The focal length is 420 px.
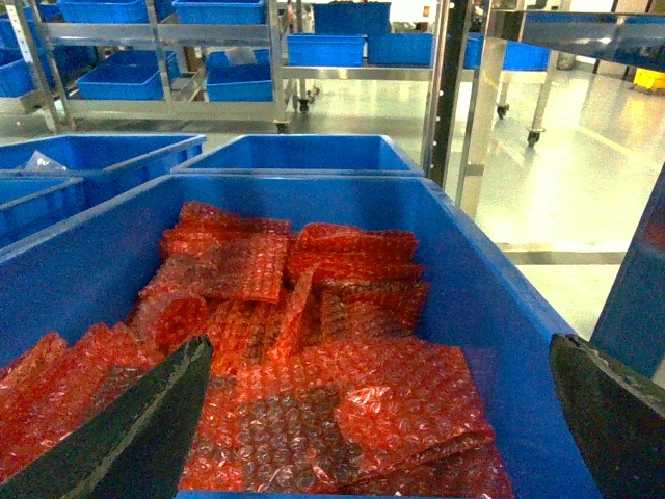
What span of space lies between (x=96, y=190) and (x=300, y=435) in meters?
0.485

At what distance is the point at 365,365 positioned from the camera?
0.280 m

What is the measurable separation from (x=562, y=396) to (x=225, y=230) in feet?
1.500

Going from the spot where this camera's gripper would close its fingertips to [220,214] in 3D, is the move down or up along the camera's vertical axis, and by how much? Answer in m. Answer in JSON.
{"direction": "up", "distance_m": 0.077}

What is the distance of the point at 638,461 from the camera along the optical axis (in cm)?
7.5

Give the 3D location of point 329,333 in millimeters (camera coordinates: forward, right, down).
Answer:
(367, -8, 65)

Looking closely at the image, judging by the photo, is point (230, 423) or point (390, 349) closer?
point (230, 423)

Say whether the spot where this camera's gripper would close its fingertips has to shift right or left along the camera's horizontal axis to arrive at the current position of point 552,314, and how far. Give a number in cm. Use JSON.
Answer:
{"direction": "right", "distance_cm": 10.2}

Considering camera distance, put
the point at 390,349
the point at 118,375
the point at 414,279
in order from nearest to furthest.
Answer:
the point at 118,375 < the point at 390,349 < the point at 414,279

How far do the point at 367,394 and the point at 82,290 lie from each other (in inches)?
10.13

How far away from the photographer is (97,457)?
6.3 centimetres

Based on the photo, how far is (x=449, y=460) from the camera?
0.750 feet

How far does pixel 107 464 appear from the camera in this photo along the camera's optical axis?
0.206 feet

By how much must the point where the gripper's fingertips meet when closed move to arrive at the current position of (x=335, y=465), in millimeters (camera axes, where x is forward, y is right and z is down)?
(118, -11, 86)

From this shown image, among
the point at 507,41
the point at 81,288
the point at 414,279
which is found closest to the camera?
the point at 81,288

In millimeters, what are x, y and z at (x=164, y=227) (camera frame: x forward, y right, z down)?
(501, -210, -38)

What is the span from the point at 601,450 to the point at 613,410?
0.010 m

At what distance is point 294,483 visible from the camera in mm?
211

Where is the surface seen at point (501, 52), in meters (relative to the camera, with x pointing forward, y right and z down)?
(0.714, 0.279, -0.356)

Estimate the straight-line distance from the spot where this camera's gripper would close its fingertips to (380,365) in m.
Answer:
0.185

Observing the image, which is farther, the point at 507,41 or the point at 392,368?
the point at 507,41

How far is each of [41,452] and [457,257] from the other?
0.985 feet

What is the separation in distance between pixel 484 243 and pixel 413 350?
0.323ft

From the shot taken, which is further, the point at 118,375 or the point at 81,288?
the point at 81,288

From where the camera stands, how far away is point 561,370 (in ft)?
0.316

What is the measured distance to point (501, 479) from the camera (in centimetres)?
22.4

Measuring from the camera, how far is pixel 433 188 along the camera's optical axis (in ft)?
1.631
